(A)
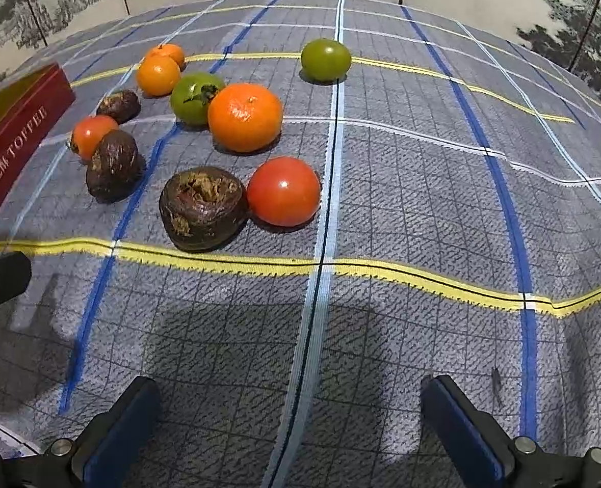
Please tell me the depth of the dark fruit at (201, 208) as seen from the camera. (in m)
0.124 meters
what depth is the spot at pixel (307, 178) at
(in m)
0.130 meters
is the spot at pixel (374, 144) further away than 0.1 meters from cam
yep
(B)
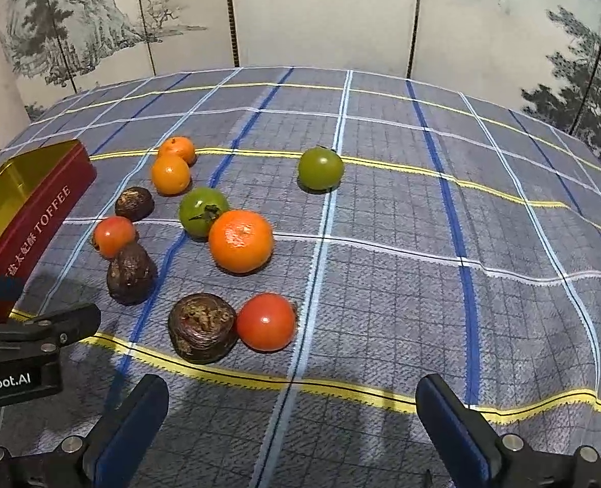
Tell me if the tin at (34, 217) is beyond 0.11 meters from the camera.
yep
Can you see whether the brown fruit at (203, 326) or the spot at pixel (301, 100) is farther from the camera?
the spot at pixel (301, 100)
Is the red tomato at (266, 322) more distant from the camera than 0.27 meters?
nope
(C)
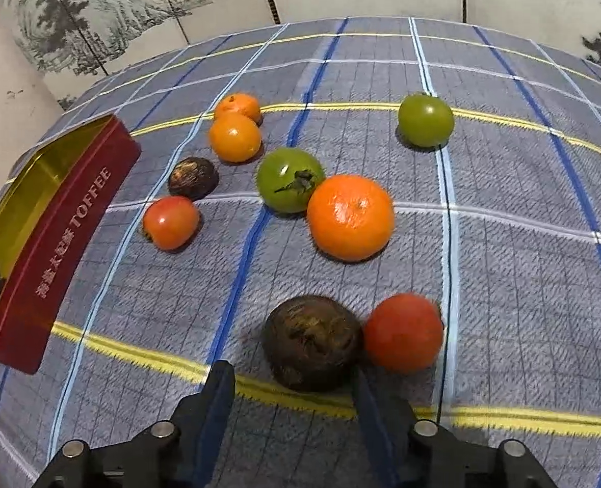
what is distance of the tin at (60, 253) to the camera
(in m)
0.187 meters
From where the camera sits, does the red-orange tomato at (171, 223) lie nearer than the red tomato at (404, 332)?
nope
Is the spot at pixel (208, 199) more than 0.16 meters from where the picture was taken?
yep
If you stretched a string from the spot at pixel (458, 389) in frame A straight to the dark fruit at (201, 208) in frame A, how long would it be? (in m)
0.118 meters
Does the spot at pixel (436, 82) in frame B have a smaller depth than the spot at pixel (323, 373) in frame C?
nope
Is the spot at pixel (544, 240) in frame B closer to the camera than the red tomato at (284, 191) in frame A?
nope
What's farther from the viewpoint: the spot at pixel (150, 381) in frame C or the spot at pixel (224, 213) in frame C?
the spot at pixel (224, 213) in frame C
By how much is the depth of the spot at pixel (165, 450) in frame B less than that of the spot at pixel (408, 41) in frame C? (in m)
0.196 meters
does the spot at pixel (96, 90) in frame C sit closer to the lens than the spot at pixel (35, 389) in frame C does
nope
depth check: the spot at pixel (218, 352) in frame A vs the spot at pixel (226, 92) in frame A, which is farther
the spot at pixel (226, 92) in frame A
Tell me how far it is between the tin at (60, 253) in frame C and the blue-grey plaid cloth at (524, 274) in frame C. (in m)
0.301 meters
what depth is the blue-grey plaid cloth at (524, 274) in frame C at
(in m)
0.130 meters
